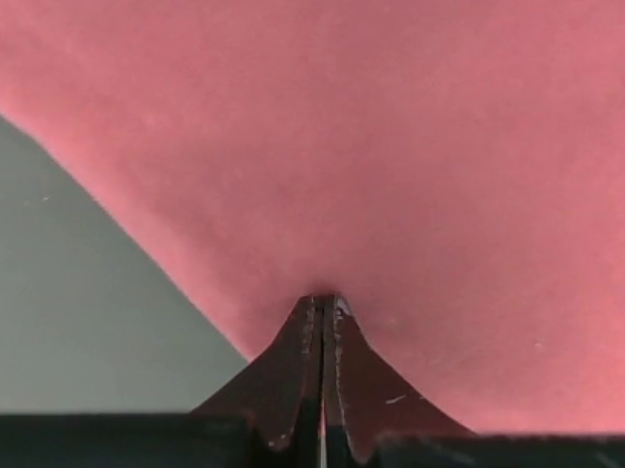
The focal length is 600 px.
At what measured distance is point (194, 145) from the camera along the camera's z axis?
0.484ft

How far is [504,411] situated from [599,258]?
44 mm

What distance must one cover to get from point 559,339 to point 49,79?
5.51 inches

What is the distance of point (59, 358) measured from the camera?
0.19m

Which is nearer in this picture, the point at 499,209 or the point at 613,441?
the point at 613,441

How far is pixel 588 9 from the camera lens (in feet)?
0.38

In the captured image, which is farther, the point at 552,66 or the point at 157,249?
the point at 157,249

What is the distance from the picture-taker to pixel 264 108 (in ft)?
0.46

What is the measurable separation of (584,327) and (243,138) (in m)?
0.09

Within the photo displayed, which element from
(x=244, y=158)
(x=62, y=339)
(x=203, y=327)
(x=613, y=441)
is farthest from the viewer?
(x=62, y=339)

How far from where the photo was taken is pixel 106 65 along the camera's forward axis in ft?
0.48

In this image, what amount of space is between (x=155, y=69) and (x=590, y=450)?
133 millimetres

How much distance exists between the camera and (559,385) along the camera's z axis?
0.14 metres

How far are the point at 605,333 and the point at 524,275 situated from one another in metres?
0.02

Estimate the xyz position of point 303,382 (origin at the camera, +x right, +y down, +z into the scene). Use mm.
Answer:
(-1, 23, 92)

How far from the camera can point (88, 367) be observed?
190 mm

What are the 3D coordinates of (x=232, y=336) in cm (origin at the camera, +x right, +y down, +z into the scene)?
(-2.2, 2.8, 16.4)

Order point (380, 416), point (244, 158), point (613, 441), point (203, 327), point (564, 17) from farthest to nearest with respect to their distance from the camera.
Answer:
point (203, 327) > point (244, 158) > point (564, 17) > point (380, 416) > point (613, 441)

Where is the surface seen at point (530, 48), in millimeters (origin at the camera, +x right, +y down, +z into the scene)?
(44, -38, 121)

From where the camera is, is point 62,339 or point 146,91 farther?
point 62,339

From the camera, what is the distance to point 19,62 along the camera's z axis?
0.499 feet

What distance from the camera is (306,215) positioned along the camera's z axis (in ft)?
0.48

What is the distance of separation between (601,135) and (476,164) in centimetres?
2.6
